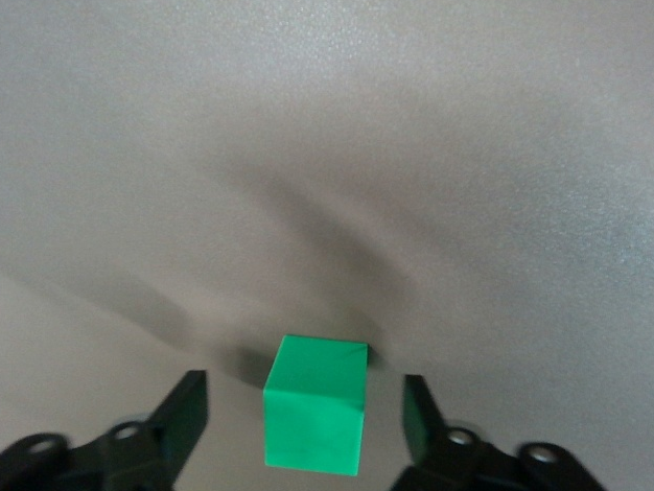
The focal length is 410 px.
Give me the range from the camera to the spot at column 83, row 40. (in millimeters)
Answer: 127 mm.
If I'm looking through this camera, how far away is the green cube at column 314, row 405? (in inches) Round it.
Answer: 5 in.
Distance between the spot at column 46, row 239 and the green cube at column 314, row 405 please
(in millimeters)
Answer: 119 mm.
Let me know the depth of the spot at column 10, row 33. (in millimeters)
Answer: 129 mm.
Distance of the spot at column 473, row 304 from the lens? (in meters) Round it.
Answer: 0.14 m.
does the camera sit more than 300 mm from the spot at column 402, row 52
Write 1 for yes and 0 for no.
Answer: 0
